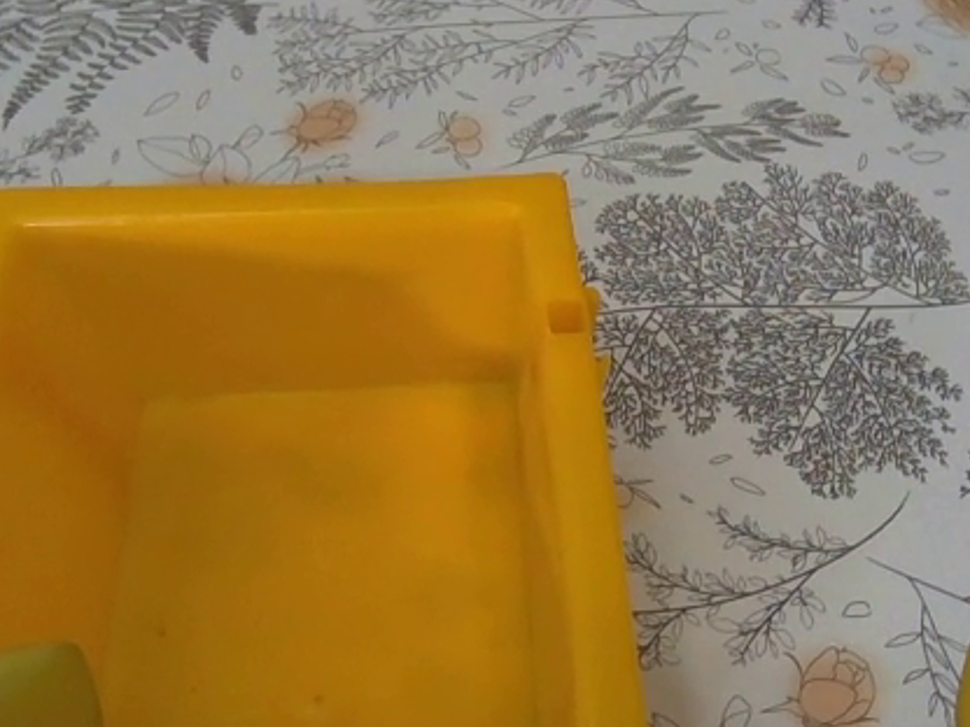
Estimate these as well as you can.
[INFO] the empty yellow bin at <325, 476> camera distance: 23 centimetres.
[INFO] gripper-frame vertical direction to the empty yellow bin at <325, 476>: Down.
